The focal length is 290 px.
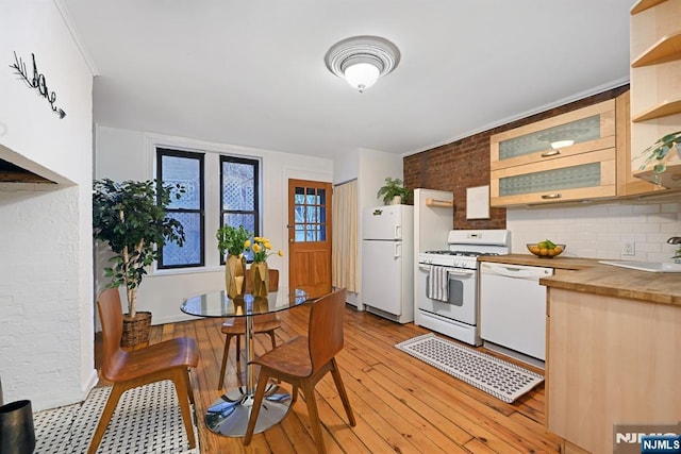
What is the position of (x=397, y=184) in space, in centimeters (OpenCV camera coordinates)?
(81, -60, 411)

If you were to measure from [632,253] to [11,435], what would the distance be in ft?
13.4

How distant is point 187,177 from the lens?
396cm

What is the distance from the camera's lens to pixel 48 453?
1.53 metres

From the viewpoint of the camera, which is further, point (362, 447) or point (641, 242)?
point (641, 242)

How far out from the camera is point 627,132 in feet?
7.11

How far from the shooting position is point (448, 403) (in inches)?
78.2

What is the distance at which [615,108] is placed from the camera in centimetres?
221

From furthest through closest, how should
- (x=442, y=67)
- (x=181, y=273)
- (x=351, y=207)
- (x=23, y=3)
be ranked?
(x=351, y=207), (x=181, y=273), (x=442, y=67), (x=23, y=3)

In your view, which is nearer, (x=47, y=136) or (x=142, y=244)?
(x=47, y=136)

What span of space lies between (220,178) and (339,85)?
2464 mm

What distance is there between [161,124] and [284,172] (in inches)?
68.2

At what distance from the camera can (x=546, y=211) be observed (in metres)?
2.99

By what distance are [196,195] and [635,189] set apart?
4.55 metres

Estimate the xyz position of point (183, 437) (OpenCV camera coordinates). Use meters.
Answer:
(-0.89, 1.20, 1.64)

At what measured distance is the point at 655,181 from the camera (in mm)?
1736

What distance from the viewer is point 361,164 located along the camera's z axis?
432cm

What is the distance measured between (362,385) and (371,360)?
43 centimetres

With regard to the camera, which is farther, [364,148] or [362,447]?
[364,148]

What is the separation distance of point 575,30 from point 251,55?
6.87 feet

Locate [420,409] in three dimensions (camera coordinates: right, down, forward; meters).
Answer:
(0.53, 1.22, 1.92)

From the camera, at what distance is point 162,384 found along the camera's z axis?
2227mm

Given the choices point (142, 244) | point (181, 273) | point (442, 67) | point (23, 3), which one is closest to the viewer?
point (23, 3)
